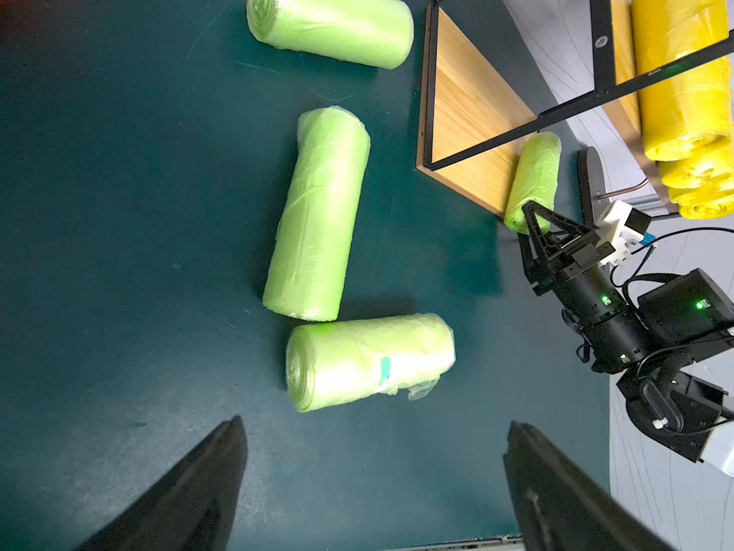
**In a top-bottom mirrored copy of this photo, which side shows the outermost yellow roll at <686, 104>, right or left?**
Right.

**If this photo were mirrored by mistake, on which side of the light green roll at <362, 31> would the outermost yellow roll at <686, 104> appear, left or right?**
Left.

